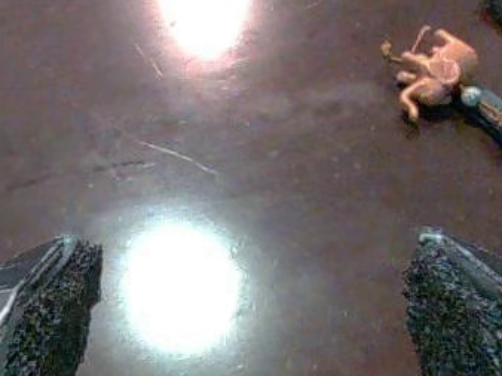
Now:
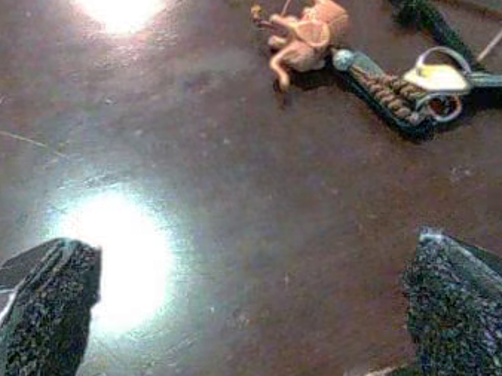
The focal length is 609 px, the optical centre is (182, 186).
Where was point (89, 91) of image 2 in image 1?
[229, 113]
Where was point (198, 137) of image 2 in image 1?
[330, 160]
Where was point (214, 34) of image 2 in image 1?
[345, 68]
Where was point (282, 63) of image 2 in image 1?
[412, 96]
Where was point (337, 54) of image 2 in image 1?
[466, 91]
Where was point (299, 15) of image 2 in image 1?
[429, 53]
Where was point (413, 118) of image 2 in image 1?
out of view
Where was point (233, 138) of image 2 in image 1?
[364, 163]
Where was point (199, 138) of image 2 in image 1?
[332, 162]
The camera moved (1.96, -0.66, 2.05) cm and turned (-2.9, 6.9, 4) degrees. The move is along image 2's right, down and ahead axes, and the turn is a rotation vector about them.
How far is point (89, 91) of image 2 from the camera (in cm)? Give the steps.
Same point in image 1: (229, 113)
Lens distortion: small
Without the rotation = (229, 113) rotated by (2.9, -6.9, -4) degrees = (149, 81)
Disparity in x = 149 - 89 = 60 px
Pixels from centre = 149 - 182 = -33 px
Depth = (focal length * move right - pixels from centre * move ahead) / disparity = (609 * 1.96 - (-33) * 2.05) / 60 = (1193.64 - (-67.65)) / 60 = 1261.29 / 60 = 21.0 cm
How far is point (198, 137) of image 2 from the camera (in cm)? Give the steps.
Same point in image 1: (330, 160)
Lens distortion: small
Without the rotation = (330, 160) rotated by (2.9, -6.9, -4) degrees = (251, 122)
Disparity in x = 251 - 198 = 53 px
Pixels from centre = 251 - 182 = 69 px
Depth = (focal length * move right - pixels from centre * move ahead) / disparity = (609 * 1.96 - 69 * 2.05) / 53 = (1193.64 - 141.45) / 53 = 1052.19 / 53 = 19.9 cm
